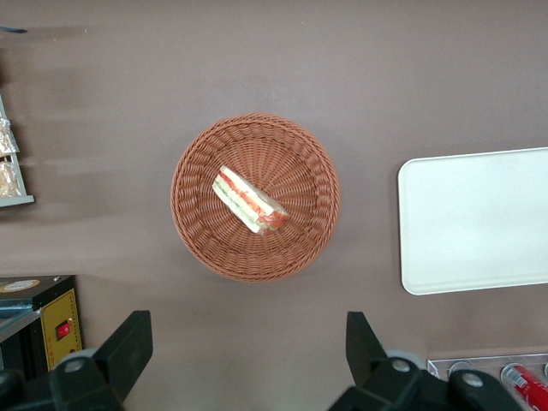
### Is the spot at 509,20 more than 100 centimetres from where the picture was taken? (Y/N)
N

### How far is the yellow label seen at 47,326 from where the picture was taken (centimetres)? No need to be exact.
55 centimetres

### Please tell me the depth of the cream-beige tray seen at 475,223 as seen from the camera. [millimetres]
637 millimetres

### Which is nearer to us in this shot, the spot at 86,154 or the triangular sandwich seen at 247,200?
The triangular sandwich seen at 247,200

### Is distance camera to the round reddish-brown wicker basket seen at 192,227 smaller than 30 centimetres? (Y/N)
N

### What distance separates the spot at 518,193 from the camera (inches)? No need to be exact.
25 inches

